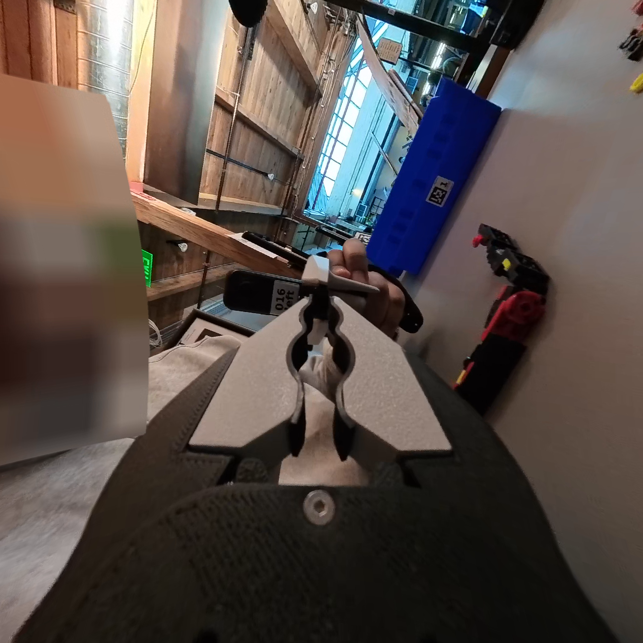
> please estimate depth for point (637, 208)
The camera is 10.3 centimetres from point (637, 208).
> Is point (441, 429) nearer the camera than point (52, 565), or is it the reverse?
Point (441, 429) is closer to the camera.
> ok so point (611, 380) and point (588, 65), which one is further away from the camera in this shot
I think point (588, 65).
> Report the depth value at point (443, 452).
The depth is 6.4 centimetres.
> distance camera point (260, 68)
Maybe 394.4 centimetres.
